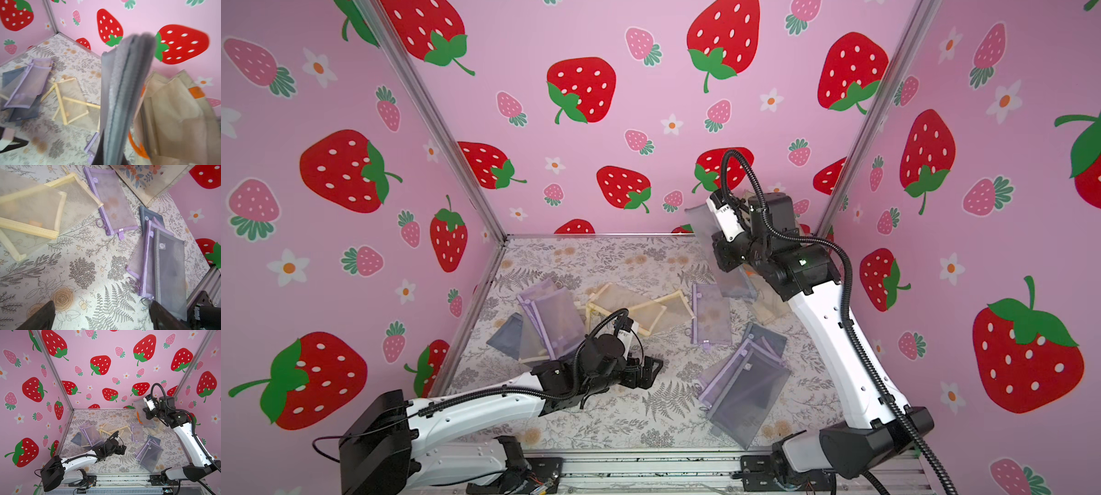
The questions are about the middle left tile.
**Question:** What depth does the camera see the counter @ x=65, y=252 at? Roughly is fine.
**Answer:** Roughly 0.20 metres from the viewpoint.

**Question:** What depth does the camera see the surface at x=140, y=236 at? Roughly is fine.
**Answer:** Roughly 0.32 metres from the viewpoint.

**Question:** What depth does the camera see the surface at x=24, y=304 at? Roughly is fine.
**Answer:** Roughly 0.15 metres from the viewpoint.

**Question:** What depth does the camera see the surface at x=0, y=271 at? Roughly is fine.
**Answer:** Roughly 0.14 metres from the viewpoint.

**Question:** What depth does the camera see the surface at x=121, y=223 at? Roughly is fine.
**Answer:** Roughly 0.30 metres from the viewpoint.

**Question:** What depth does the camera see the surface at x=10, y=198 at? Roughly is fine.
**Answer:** Roughly 0.18 metres from the viewpoint.

